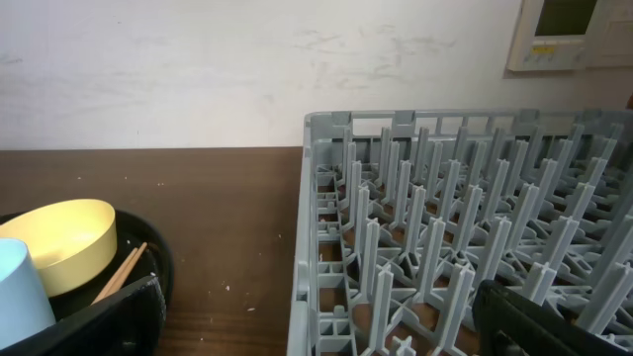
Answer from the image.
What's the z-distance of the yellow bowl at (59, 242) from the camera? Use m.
I'd say 0.365 m.
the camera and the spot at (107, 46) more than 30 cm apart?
yep
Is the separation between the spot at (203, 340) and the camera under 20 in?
yep
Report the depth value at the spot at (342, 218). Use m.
0.410 m.
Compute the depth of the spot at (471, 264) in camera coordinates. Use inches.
Roughly 12.8 in from the viewpoint.
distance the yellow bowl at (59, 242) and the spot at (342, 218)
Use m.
Straight line: 0.332 m.
